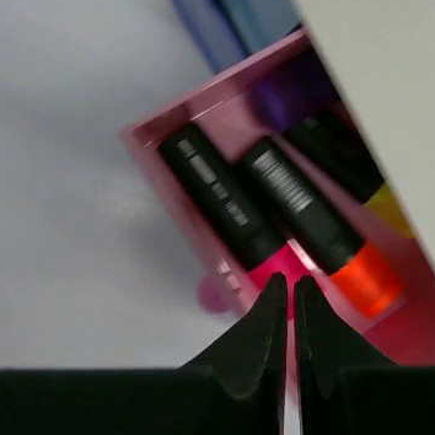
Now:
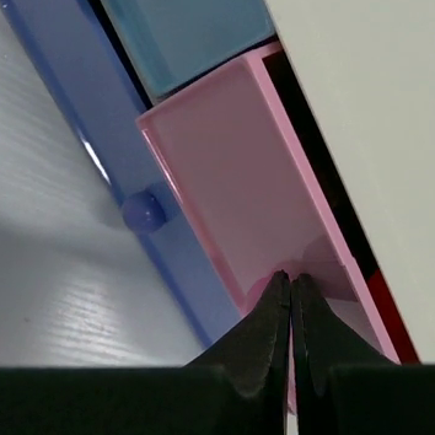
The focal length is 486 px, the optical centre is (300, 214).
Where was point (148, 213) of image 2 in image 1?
hidden
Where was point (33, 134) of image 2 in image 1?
hidden
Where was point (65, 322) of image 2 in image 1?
hidden
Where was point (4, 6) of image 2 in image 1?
[174, 5]
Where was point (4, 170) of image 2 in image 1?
hidden
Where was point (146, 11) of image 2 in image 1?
[245, 5]
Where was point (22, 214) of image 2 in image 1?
hidden
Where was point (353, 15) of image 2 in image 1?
out of view
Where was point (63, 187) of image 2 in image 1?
hidden
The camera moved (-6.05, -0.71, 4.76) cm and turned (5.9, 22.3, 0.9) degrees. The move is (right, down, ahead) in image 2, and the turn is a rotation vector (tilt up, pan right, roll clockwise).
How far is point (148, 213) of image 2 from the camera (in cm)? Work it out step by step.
In image 1: hidden, so can't triangulate
Estimated depth: about 20.9 cm
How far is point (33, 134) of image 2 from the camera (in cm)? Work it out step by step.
In image 1: hidden, so can't triangulate
Estimated depth: about 22.4 cm
